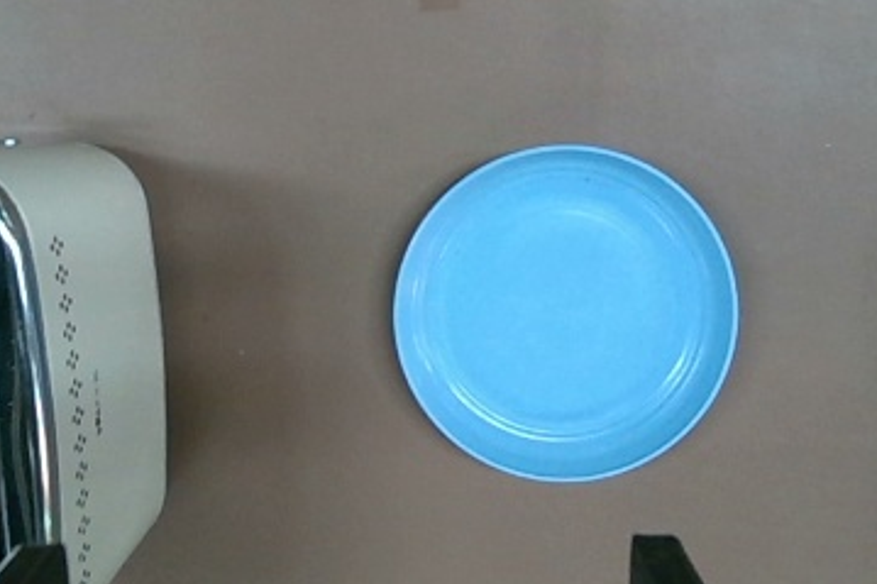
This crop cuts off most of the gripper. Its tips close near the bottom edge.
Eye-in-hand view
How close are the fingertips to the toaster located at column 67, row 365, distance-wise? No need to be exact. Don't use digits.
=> three hundred millimetres
